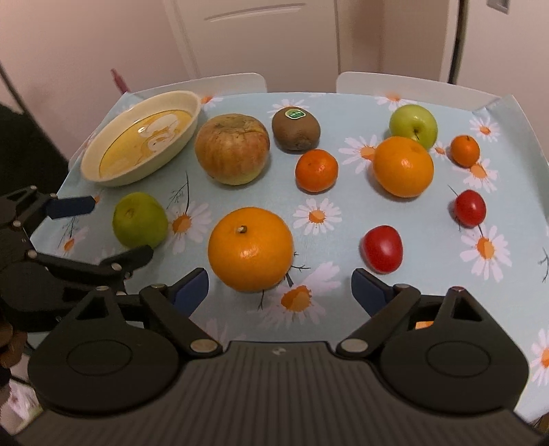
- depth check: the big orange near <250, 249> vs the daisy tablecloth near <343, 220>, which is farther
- The daisy tablecloth
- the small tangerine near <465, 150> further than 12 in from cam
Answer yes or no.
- No
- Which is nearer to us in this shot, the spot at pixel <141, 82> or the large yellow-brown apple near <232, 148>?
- The large yellow-brown apple near <232, 148>
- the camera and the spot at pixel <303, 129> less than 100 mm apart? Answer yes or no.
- No
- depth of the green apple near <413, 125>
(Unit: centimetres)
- 22.1 cm
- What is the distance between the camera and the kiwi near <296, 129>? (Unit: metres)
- 0.251 m
